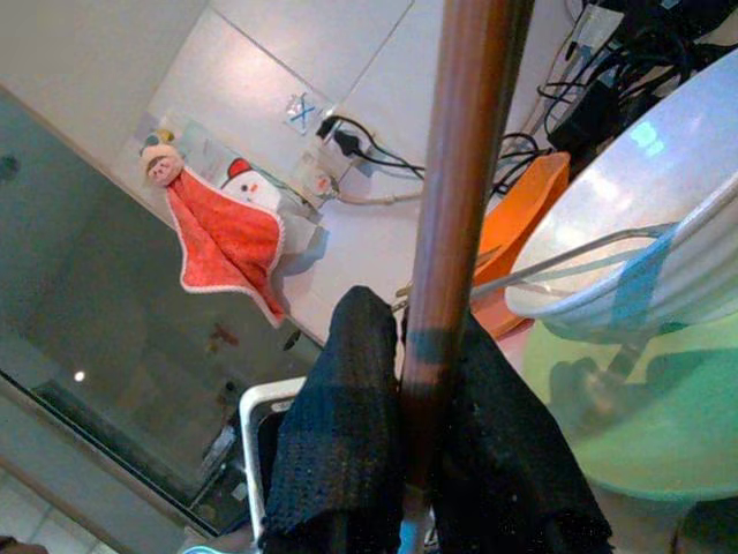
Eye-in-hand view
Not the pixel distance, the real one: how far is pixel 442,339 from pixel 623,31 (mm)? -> Best guess: 651 millimetres.
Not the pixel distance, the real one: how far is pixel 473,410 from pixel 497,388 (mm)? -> Best guess: 5 millimetres.
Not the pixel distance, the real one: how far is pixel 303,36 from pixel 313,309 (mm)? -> Best guess: 478 millimetres.
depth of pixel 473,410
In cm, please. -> I'd estimate 6.5 centimetres.
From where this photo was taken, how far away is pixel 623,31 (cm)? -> Somewhere near 55.7 centimetres.
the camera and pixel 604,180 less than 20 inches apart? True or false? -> true
